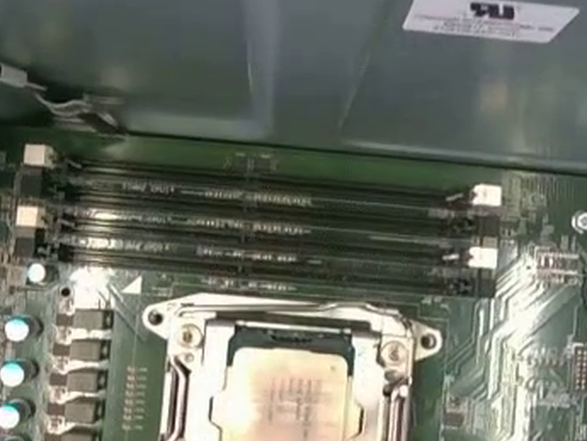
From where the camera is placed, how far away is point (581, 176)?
24.5 cm

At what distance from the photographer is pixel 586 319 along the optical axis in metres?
0.239

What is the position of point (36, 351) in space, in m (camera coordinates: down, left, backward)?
(0.046, 0.090, -0.231)

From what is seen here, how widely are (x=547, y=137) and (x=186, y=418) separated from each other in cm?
14.8

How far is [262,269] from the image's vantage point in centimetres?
23.4

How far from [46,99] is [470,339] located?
164 mm

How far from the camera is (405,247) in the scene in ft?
0.779

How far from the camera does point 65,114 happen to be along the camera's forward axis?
225mm

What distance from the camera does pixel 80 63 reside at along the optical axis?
184 millimetres

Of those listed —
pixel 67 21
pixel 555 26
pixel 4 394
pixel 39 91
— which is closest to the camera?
pixel 555 26

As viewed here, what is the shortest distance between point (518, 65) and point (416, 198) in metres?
0.090

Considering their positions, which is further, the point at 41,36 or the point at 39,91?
the point at 39,91

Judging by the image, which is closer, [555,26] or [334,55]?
[555,26]

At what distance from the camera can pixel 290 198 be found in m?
0.239

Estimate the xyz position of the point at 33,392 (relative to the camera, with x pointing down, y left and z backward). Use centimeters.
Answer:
(6.0, 9.1, -23.0)

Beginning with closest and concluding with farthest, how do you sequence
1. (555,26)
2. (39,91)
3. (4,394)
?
(555,26) → (39,91) → (4,394)

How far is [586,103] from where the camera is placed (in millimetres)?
174

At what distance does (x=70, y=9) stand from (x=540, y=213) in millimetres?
173

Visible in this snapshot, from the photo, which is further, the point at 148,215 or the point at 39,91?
the point at 148,215

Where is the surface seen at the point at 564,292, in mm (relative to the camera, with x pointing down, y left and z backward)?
(26, -97, -240)

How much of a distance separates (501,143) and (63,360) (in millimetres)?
165

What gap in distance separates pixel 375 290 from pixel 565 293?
6.9cm

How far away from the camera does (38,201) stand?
8.76 inches
